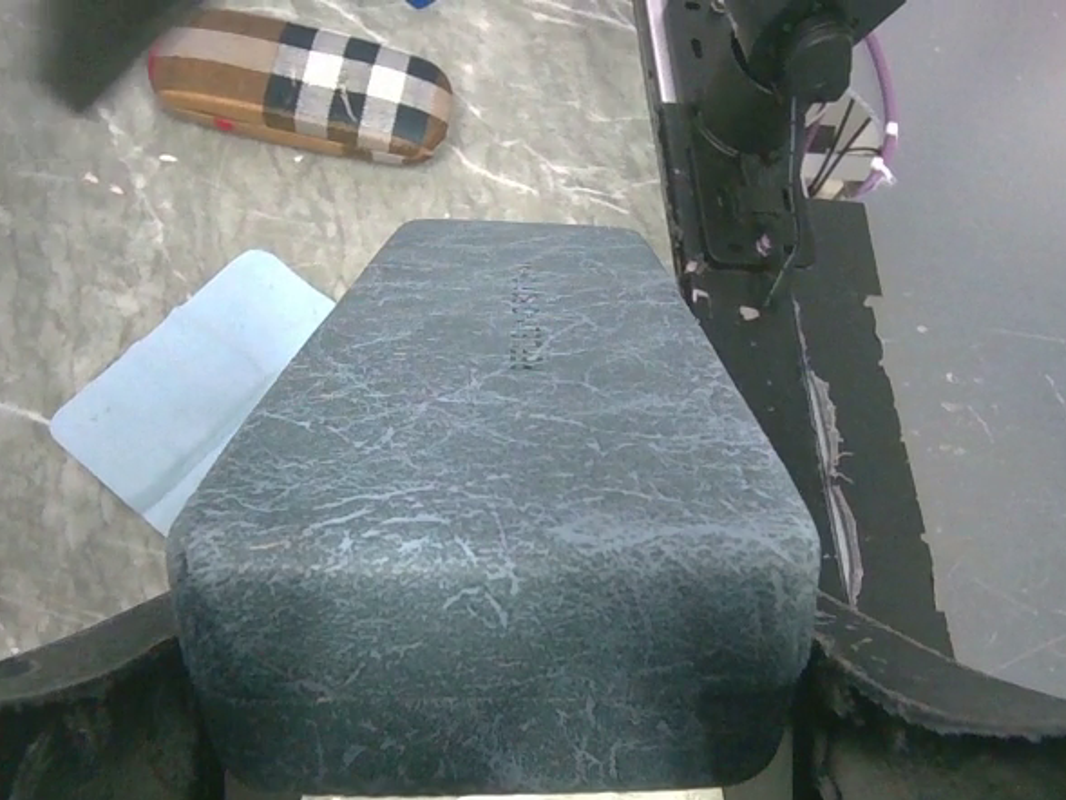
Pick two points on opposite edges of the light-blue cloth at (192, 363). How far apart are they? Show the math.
Real span: about 14.1 cm
Opposite edges: (103, 482), (273, 256)
Span in the image = sqrt((273 - 103)^2 + (482 - 256)^2) = 283 px
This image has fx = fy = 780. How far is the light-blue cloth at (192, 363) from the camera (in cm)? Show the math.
Depth = focal length * real span / span in the image = 780 * 14.1 / 283 = 38.9 cm
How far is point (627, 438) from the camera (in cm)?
9.2
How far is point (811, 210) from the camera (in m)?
0.483
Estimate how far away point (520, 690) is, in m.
0.077
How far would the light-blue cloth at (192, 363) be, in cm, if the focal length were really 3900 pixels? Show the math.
Depth = focal length * real span / span in the image = 3900 * 14.1 / 283 = 194.3 cm
